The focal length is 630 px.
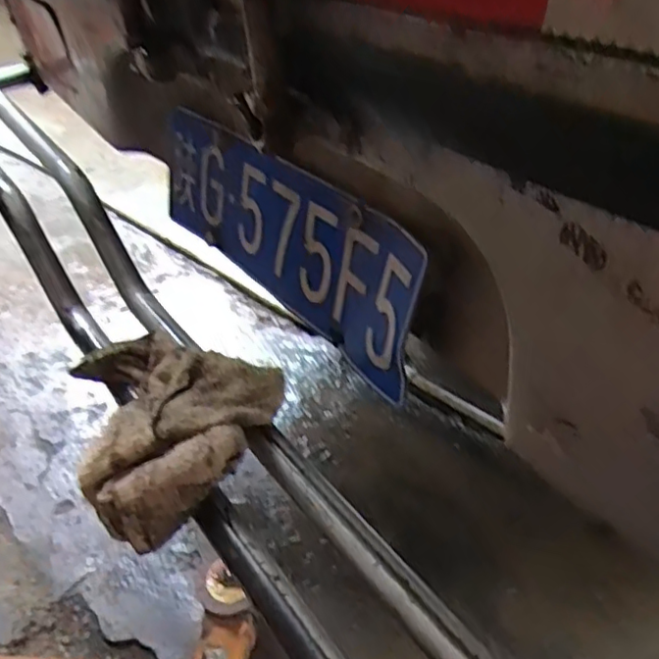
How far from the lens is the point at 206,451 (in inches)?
19.72

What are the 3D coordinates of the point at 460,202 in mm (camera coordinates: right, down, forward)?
(66, -64, 319)

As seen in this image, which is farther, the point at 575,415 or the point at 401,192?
the point at 401,192

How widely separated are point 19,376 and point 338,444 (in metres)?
0.727

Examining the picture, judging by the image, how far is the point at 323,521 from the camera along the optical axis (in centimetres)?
49.5

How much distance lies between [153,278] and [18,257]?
1.495 feet

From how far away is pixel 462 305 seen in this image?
0.484 m

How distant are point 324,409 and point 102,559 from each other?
44.2cm

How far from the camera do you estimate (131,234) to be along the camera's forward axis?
5.482ft

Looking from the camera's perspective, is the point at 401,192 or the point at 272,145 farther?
the point at 401,192

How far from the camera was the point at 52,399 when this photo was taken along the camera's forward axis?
4.198 ft

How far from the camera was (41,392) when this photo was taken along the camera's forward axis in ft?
4.238

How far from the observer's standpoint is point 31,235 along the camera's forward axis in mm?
753

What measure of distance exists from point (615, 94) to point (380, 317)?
0.895 feet

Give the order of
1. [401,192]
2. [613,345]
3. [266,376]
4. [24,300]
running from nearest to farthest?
1. [613,345]
2. [401,192]
3. [266,376]
4. [24,300]

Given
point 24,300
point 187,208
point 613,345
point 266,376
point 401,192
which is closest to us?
point 613,345

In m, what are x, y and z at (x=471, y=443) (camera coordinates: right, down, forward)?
(0.236, 0.190, 1.052)

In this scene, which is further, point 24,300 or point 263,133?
point 24,300

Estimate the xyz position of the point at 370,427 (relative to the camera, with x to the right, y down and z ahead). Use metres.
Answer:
(0.072, 0.172, 1.114)

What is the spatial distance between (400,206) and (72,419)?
959mm

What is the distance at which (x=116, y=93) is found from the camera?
68.2 centimetres

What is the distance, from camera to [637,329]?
0.347m
